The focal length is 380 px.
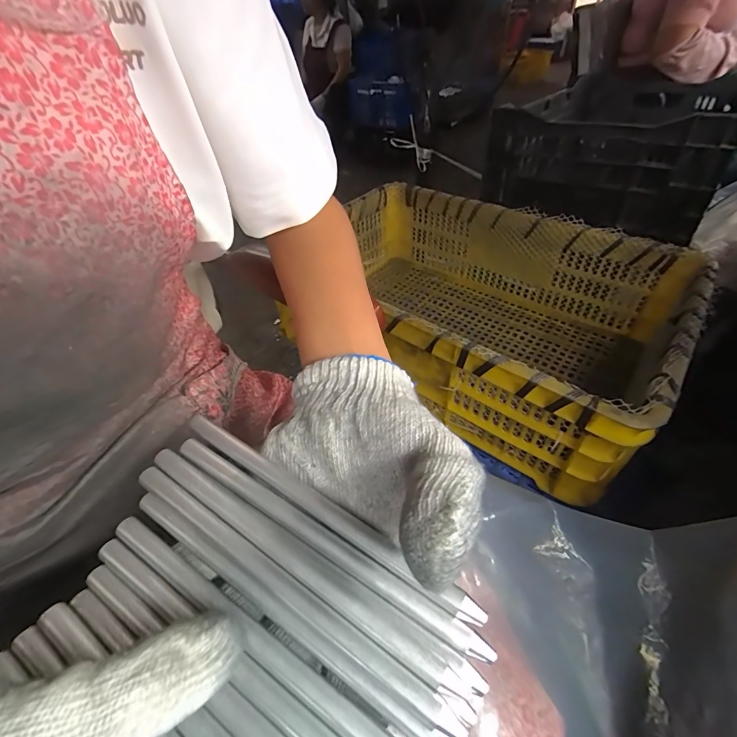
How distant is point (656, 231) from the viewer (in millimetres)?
679

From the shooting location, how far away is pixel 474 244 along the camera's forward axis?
81.9cm

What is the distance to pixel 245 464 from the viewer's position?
0.173m

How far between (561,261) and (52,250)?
78.3 cm

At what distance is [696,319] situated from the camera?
1.563 ft

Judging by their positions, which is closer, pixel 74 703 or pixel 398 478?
pixel 74 703

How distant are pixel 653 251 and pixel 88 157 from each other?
74.9 centimetres

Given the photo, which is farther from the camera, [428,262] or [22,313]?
[428,262]

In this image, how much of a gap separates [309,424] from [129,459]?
0.392 feet

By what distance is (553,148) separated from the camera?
2.374ft

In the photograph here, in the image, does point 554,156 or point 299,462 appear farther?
point 554,156

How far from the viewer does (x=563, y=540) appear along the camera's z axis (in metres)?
0.306

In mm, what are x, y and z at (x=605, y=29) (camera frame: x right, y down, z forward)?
(790, -1129, 1252)

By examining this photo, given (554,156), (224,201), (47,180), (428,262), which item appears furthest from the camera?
(428,262)

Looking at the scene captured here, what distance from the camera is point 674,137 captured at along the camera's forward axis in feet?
2.018

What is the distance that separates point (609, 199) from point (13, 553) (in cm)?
92.1

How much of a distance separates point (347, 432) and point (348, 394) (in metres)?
0.023

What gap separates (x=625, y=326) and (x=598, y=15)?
123.5 centimetres

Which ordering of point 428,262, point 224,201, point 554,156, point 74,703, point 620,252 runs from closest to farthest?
point 74,703
point 224,201
point 620,252
point 554,156
point 428,262

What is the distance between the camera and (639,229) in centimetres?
69.8

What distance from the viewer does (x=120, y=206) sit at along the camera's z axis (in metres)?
0.151

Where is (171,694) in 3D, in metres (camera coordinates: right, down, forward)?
(-0.057, 0.093, 0.108)

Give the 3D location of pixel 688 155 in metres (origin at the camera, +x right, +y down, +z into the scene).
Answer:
(0.518, -0.345, 0.609)
